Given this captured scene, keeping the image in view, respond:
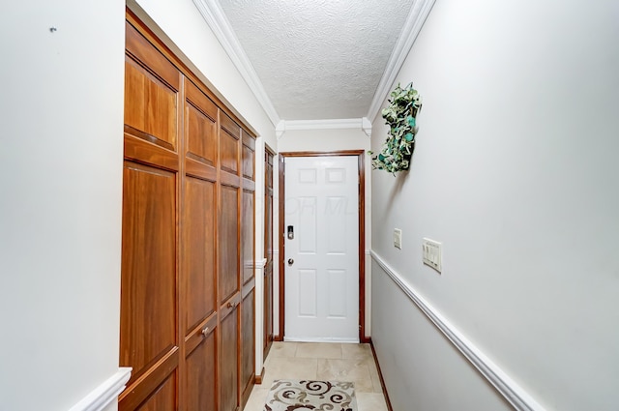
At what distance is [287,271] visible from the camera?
3104 millimetres

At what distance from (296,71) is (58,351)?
190 cm

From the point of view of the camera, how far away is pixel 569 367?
52 centimetres

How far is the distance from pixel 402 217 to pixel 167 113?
1.33 metres

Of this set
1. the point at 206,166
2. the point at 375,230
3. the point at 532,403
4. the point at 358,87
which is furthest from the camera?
the point at 375,230

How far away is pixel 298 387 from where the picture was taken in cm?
224

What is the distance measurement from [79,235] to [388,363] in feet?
6.96

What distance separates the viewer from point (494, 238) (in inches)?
29.8

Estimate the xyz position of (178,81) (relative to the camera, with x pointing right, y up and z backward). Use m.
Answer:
(-0.53, 0.50, -1.12)

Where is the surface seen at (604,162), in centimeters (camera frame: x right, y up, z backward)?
(49, 7, -46)

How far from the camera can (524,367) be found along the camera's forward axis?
0.64 m

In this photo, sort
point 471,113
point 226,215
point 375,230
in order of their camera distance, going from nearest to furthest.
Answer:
point 471,113, point 226,215, point 375,230

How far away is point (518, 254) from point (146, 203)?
3.50 feet

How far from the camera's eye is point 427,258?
48.3 inches

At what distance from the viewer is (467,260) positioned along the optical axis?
0.90m

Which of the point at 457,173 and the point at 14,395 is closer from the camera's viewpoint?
the point at 14,395

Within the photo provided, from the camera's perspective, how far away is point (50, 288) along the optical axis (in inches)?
20.5

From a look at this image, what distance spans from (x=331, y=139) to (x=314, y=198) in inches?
26.5

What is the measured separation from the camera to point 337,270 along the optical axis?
10.0 ft

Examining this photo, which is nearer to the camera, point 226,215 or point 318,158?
point 226,215

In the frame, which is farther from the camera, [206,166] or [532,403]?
[206,166]

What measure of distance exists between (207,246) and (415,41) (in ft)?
4.86

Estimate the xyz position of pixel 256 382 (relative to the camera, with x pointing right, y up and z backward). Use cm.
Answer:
(-44, -146, -229)
